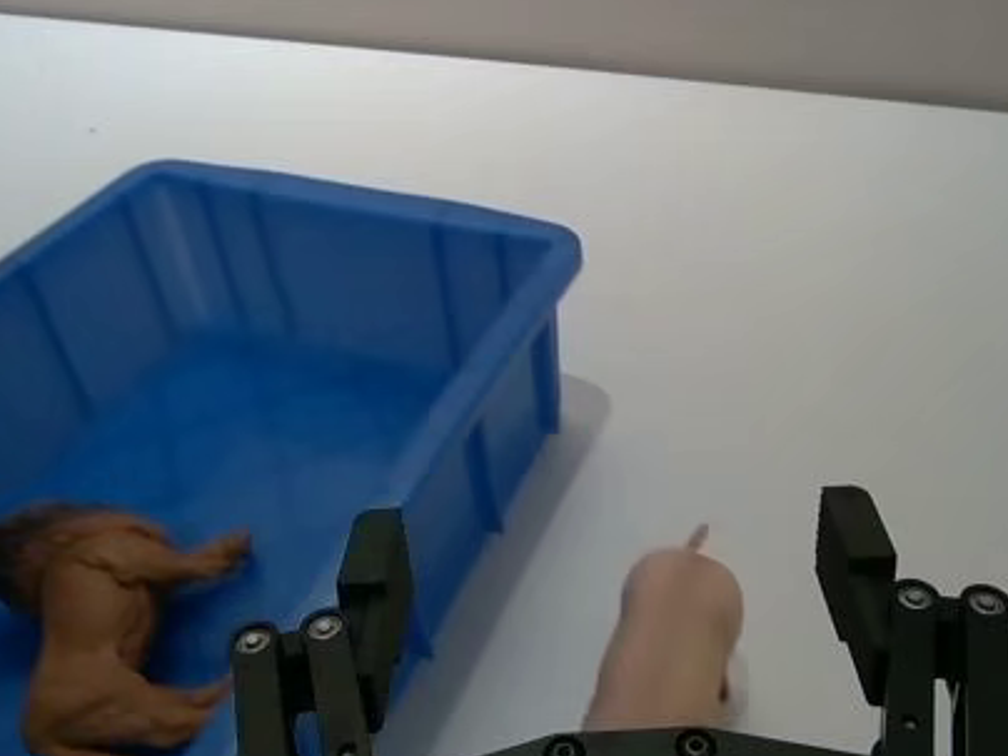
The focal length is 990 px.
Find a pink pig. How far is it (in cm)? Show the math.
Pixel: (664, 644)
Edges: (617, 623), (738, 640)
Apparent size = √((738 − 617)² + (640 − 623)²) = 122 px
True size ≈ 2.9 cm
Distance = focal length × true size / apparent size = 990 × 2.9 / 122 = 23.5 cm
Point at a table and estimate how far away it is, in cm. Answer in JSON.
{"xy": [986, 303], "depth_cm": 39.7}
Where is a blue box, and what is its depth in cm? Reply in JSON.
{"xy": [512, 260], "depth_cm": 32.6}
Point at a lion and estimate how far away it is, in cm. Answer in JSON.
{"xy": [106, 625], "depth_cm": 24.9}
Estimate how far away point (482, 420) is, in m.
0.28
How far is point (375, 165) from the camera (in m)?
0.50
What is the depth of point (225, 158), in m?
0.52
